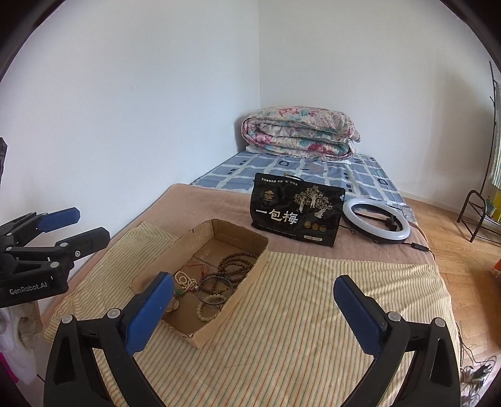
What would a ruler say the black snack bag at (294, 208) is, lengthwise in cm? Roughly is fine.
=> 23 cm.
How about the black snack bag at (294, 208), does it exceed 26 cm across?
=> No.
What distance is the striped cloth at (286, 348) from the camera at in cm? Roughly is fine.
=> 26 cm.
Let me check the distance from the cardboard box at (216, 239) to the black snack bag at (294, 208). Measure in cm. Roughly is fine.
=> 21 cm.
